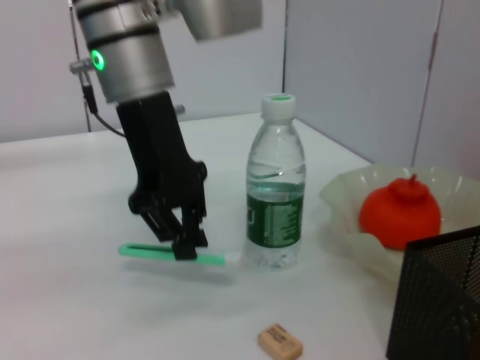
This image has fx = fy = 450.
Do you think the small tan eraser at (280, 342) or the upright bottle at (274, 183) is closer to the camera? The nearer one is the small tan eraser.
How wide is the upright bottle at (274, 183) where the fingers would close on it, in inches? 2.3 inches or so.
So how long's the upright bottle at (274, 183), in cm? I'd guess 18.0 centimetres.
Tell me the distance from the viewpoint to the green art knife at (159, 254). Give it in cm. Roughly 43.3 centimetres from the viewpoint.
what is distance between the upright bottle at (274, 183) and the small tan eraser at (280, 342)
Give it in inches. I get 5.7 inches.
